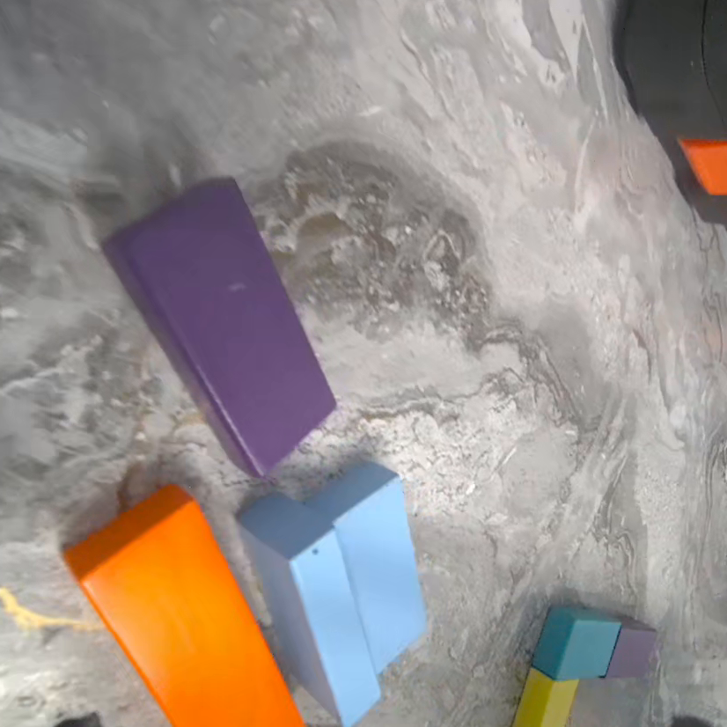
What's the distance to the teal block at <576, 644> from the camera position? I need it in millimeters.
292
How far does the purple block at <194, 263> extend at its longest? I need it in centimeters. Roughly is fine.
6
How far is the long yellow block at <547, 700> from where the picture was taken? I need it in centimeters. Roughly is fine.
29
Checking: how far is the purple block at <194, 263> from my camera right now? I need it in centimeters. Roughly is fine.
12
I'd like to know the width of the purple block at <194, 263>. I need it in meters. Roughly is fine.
0.03
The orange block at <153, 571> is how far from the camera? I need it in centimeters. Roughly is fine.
13
